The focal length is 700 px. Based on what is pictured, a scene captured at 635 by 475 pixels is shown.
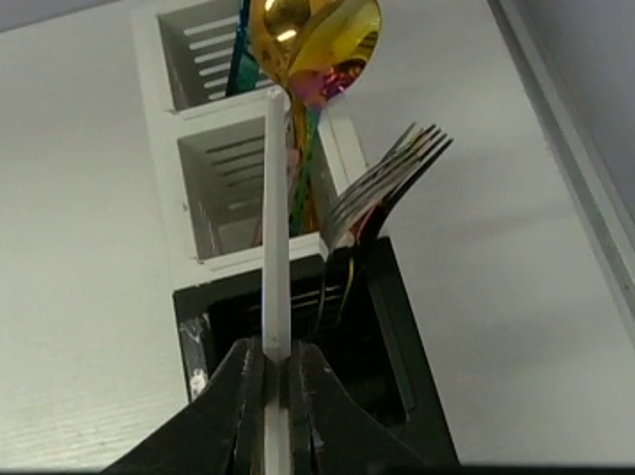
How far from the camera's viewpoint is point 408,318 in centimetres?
31.2

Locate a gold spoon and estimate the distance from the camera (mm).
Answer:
(313, 22), 313 mm

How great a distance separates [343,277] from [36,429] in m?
0.25

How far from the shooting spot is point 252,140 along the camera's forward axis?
0.39 meters

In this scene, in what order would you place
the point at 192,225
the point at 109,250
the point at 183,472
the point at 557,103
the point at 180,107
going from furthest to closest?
the point at 557,103 > the point at 109,250 > the point at 180,107 > the point at 192,225 > the point at 183,472

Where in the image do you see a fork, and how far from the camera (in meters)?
[392, 169], 0.297 meters

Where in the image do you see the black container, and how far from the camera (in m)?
[401,362], 0.303 m

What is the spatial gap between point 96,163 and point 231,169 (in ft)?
0.56

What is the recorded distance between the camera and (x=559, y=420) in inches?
16.22

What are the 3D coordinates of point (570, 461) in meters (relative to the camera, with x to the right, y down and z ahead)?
(0.144, 0.128, 0.402)

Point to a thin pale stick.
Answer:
[275,245]

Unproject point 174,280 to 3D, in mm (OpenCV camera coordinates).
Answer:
(-69, 21, 332)

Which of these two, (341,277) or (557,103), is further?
(557,103)

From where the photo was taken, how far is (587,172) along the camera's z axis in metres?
0.51

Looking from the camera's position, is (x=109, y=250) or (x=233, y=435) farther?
(x=109, y=250)

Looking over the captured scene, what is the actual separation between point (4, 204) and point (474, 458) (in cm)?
38.1

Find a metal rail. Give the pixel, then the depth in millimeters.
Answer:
(582, 174), 506 millimeters

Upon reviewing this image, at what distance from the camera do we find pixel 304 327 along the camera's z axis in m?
0.35

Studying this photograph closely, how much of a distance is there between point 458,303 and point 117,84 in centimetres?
32.0

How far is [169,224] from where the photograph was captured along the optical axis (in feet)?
1.14

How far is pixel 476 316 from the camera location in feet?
1.46

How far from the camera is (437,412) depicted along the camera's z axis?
293 mm
